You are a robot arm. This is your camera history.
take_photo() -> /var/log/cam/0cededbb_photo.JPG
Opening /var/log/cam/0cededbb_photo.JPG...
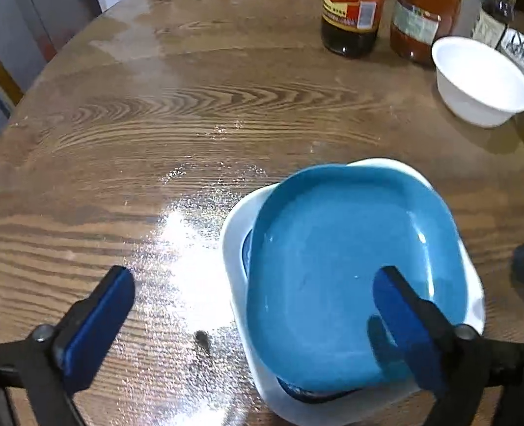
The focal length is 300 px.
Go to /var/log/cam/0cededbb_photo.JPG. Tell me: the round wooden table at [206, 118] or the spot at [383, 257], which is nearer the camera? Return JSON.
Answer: {"estimate": "spot at [383, 257]"}
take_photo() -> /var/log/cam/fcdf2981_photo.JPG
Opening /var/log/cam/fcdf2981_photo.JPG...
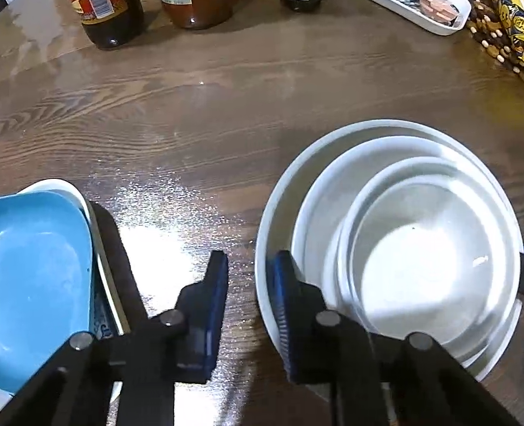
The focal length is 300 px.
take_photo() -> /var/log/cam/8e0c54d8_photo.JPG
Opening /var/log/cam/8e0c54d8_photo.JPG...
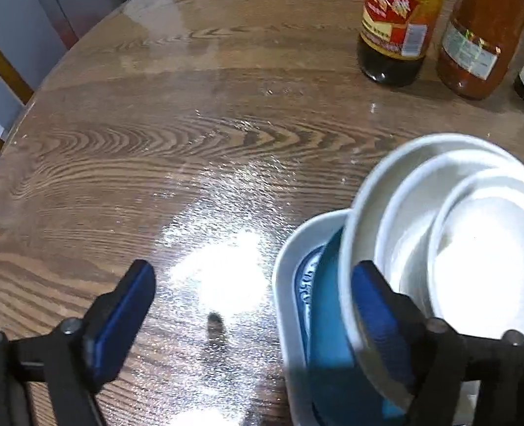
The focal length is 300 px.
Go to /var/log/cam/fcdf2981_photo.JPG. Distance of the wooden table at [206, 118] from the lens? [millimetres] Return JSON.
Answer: {"estimate_mm": 207}
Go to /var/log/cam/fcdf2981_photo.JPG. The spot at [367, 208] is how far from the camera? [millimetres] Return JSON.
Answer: {"estimate_mm": 119}
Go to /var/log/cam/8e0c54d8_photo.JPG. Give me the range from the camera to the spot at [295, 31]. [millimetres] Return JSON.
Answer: {"estimate_mm": 279}
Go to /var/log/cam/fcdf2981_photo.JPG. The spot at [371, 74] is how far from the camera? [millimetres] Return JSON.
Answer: {"estimate_mm": 224}
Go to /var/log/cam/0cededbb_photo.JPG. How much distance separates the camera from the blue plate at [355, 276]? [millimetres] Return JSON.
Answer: {"estimate_mm": 170}
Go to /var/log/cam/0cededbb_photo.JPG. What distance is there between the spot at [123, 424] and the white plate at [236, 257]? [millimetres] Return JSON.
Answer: {"estimate_mm": 137}
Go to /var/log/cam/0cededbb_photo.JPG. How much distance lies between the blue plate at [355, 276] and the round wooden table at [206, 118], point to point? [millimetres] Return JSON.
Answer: {"estimate_mm": 175}
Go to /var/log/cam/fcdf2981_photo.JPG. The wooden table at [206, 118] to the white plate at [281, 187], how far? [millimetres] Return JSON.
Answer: {"estimate_mm": 111}
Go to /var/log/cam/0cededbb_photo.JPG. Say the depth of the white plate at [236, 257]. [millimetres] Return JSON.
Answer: {"estimate_mm": 163}
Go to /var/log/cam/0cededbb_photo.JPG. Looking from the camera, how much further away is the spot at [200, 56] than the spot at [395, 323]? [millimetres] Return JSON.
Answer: {"estimate_mm": 198}
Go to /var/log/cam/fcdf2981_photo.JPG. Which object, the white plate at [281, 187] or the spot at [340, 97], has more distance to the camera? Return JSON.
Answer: {"estimate": "spot at [340, 97]"}
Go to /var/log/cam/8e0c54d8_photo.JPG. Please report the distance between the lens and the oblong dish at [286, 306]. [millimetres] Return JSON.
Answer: {"estimate_mm": 149}
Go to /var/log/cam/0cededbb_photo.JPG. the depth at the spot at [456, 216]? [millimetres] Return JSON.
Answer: {"estimate_mm": 202}
